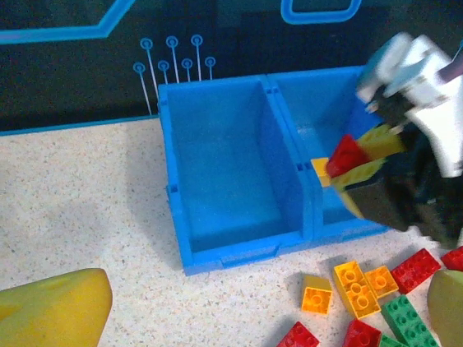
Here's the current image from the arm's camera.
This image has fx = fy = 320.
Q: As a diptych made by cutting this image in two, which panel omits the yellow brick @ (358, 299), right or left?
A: Left
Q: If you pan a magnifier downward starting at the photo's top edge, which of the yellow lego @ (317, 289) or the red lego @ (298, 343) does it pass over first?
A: The yellow lego
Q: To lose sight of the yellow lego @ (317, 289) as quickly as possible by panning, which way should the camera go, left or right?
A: Left
